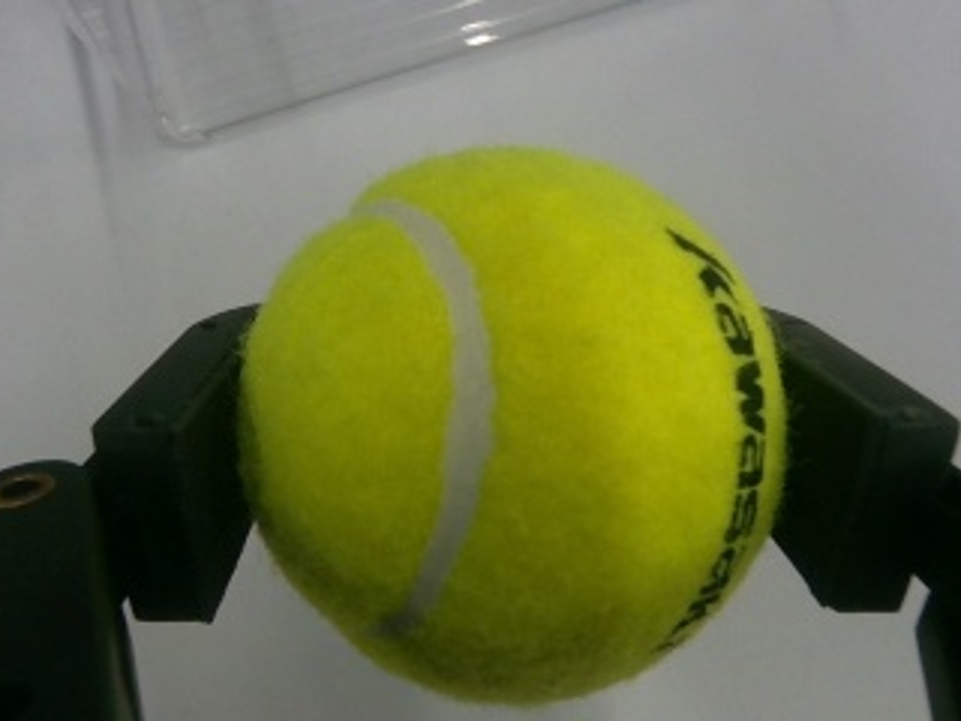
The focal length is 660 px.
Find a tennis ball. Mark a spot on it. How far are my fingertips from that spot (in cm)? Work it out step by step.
Where the fingertips would meet: at (498, 398), depth ≈ 11.2 cm
Tennis ball: at (512, 395), depth ≈ 6.4 cm
Forward = object depth - fingertip depth = 6.4 - 11.2 = -4.8 cm
Right of the fingertips ≈ -0.2 cm
Down from the fingertips ≈ -0.3 cm
Distance = sqrt(forward^2 + right^2 + down^2) = sqrt((-4.8)^2 + (-0.2)^2 + (-0.3)^2) = 4.8 cm
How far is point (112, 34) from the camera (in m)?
0.23
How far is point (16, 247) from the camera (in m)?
0.22
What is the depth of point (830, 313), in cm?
20.7
